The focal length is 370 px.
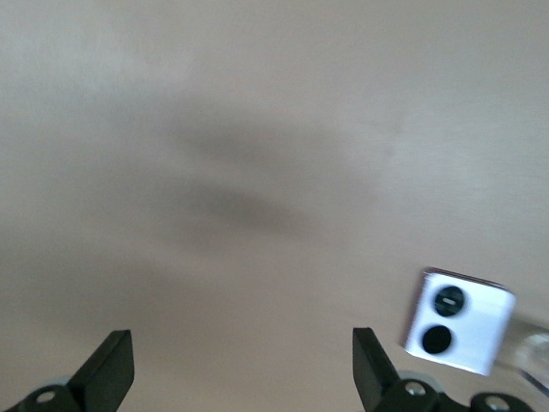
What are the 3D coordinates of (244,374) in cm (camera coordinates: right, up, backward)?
(-3.2, -18.2, -40.3)

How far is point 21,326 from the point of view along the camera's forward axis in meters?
0.44

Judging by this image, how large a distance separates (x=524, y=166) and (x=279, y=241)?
230 mm

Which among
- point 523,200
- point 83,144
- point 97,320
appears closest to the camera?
point 523,200

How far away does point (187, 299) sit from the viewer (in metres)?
0.40

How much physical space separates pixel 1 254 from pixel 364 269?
1.336ft

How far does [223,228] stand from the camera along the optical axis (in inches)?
14.92

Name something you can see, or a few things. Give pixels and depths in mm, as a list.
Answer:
- phone (457,335): 357 mm

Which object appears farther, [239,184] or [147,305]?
[147,305]

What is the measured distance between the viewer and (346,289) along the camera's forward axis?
0.37 m

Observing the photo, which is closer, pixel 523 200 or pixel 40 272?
pixel 523 200

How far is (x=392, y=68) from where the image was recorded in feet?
1.08

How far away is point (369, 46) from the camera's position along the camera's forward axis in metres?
0.33

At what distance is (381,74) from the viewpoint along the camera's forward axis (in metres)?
0.33

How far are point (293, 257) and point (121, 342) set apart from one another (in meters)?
0.25

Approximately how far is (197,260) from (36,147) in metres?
0.21

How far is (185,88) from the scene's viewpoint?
361 millimetres

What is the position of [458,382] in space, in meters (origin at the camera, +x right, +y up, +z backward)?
(0.181, -0.174, -0.371)
